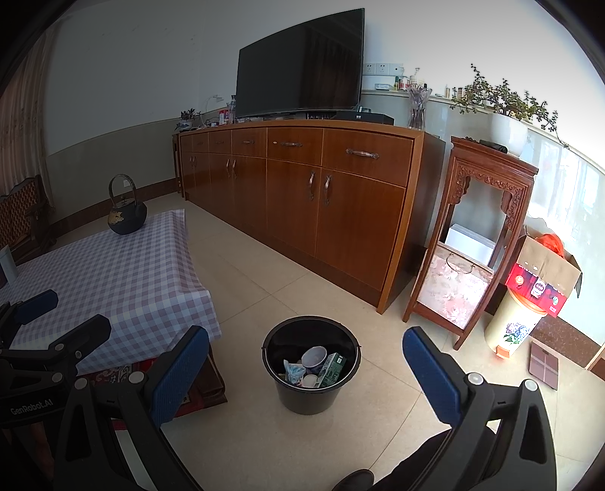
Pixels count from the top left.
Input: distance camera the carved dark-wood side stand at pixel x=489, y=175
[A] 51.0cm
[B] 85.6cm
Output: [A]
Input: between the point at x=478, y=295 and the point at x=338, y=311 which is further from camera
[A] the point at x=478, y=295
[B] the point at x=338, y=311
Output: [B]
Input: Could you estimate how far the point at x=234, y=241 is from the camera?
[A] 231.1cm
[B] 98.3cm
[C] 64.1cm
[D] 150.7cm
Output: [D]
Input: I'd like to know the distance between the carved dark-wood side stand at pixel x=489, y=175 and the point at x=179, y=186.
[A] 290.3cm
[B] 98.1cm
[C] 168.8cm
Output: [A]
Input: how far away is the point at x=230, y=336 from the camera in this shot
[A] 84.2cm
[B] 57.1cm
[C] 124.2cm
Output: [A]
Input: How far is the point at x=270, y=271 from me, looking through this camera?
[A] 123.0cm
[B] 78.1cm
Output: [A]
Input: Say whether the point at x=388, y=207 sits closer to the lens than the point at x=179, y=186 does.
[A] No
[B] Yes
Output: [B]
